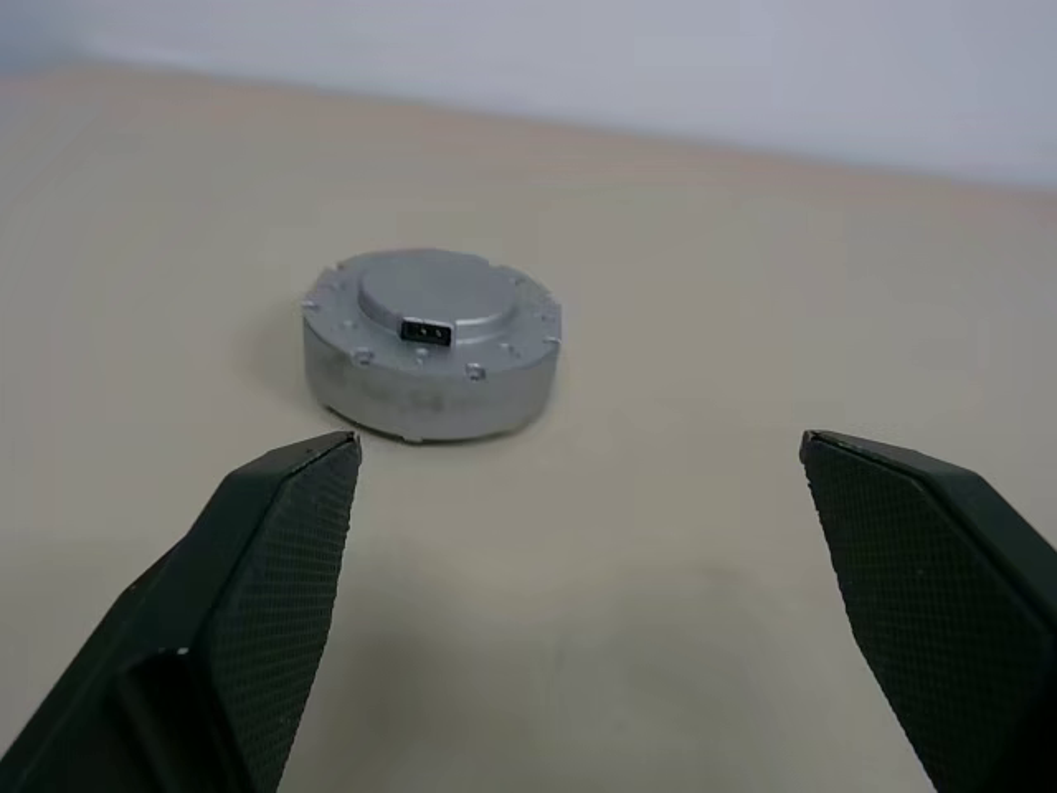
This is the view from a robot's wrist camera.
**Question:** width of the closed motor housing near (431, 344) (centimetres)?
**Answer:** 7.8

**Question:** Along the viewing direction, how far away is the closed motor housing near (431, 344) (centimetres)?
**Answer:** 19.2

